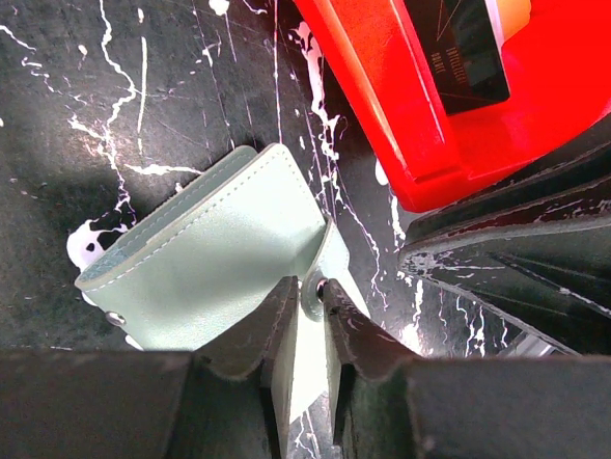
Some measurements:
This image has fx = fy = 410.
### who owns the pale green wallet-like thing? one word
unknown

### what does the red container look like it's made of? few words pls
shiny plastic

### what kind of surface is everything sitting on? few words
black marble-look surface with white veins

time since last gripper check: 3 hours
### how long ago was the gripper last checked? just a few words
3 hours ago

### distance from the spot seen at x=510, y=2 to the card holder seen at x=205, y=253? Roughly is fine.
197 mm.

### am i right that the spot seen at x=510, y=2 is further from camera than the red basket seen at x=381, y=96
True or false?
True.

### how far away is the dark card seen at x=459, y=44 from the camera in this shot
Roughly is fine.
146 mm.

